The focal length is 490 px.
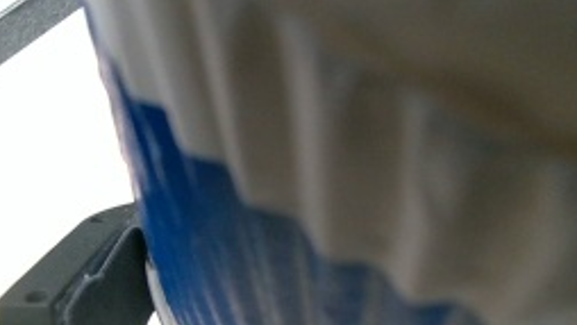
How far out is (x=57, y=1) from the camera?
4.266 ft

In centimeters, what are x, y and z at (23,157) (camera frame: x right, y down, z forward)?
(-22.0, -0.3, 40.8)

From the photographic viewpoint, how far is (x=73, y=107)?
17.05 inches

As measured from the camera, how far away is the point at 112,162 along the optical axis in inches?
16.35

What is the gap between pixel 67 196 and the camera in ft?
1.305

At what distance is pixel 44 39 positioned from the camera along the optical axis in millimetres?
461

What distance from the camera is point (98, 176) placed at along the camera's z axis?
0.408 meters

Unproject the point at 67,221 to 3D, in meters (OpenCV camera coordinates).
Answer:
(-0.177, 0.047, 0.388)

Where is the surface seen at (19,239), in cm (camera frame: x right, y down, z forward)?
(-21.1, 6.1, 37.9)

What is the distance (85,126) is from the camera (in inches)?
16.81

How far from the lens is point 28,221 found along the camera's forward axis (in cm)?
38.6

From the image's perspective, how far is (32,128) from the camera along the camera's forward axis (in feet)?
1.380
